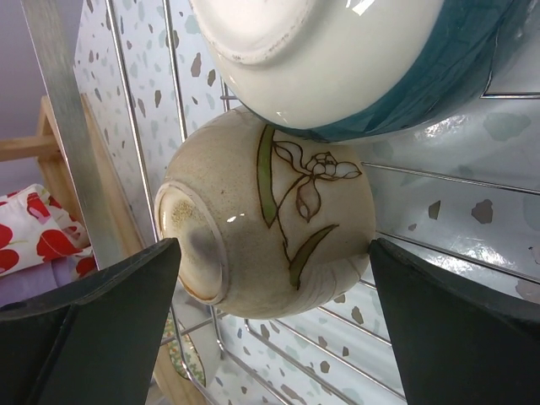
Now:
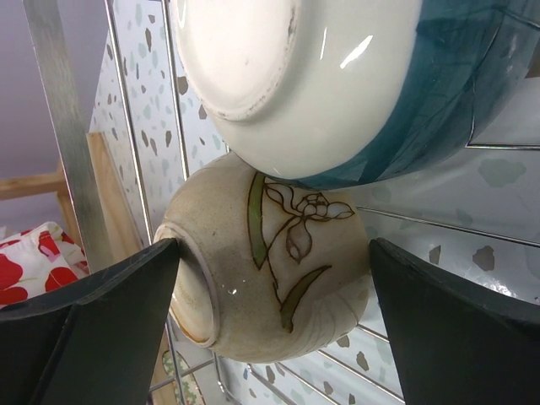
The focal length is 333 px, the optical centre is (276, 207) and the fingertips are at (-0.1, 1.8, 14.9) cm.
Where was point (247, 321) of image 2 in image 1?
[256, 278]
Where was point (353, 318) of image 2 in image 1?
[356, 275]
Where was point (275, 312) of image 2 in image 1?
[284, 270]
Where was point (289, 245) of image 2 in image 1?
[299, 203]
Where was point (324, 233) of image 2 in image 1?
[332, 192]
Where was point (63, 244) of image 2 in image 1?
[51, 208]
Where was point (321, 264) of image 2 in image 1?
[329, 223]
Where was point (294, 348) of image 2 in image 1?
[295, 305]
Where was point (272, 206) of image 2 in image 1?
[281, 164]
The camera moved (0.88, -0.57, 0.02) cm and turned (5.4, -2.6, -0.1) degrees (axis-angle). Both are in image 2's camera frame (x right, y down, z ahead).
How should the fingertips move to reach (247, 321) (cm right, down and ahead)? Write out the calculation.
Same point in image 1: (256, 278)
Lens distortion: small
Without the rotation = (256, 278) rotated by (-5.4, 2.6, 0.1) degrees = (271, 311)
Shift in x = 271 − 247 = 24 px
Pixels from centre = 271 − 276 = -5 px
Depth = (focal length × move right − pixels from centre × move ahead) ÷ shift = (333 × 0.88 − (-5) × 0.02) ÷ 24 = (293.04 − (-0.1)) ÷ 24 = 293.14 ÷ 24 = 12.2 cm
Right of the camera = (x − centre x) × depth ÷ focal length = (247 − 276) × 12.2 ÷ 333 = -1.1 cm
Down from the camera = (y − centre y) × depth ÷ focal length = (321 − 207) × 12.2 ÷ 333 = 4.2 cm
From the fingertips = (right, down, depth) − fingertips = (-1.1, 4.2, 12.2) − (-0.1, 1.8, 14.9) = (-1.0, 2.4, -2.7) cm
Between the fingers? maybe
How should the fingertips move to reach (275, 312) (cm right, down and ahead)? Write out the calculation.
Same point in image 1: (284, 270)
Lens distortion: small
Without the rotation = (284, 270) rotated by (-5.4, 2.6, 0.1) degrees = (299, 303)
Shift in x = 299 − 275 = 24 px
Pixels from centre = 299 − 276 = 23 px
Depth = (focal length × move right − pixels from centre × move ahead) ÷ shift = (333 × 0.88 − 23 × 0.02) ÷ 24 = (293.04 − 0.46) ÷ 24 = 292.58 ÷ 24 = 12.2 cm
Right of the camera = (x − centre x) × depth ÷ focal length = (275 − 276) × 12.2 ÷ 333 = 0.0 cm
Down from the camera = (y − centre y) × depth ÷ focal length = (312 − 207) × 12.2 ÷ 333 = 3.8 cm
From the fingertips = (right, down, depth) − fingertips = (0.0, 3.8, 12.2) − (-0.1, 1.8, 14.9) = (0.1, 2.0, -2.7) cm
Between the fingers? maybe
